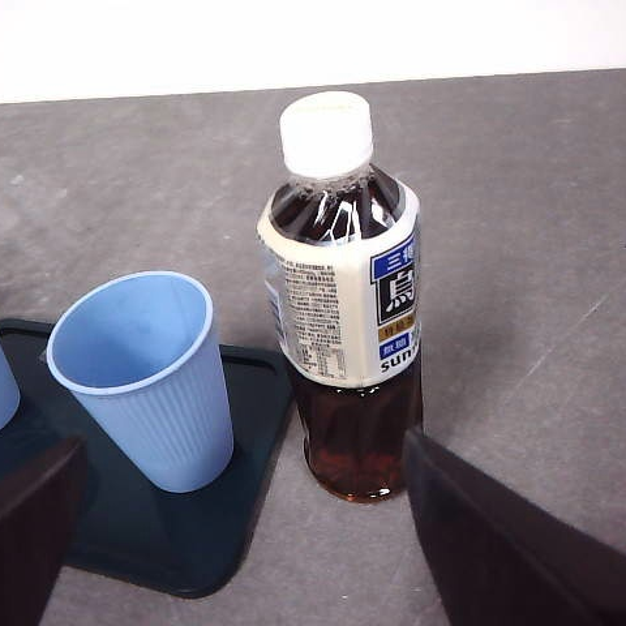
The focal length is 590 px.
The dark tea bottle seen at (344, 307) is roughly 5.6 centimetres across.
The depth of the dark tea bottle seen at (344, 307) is 21.5 centimetres.
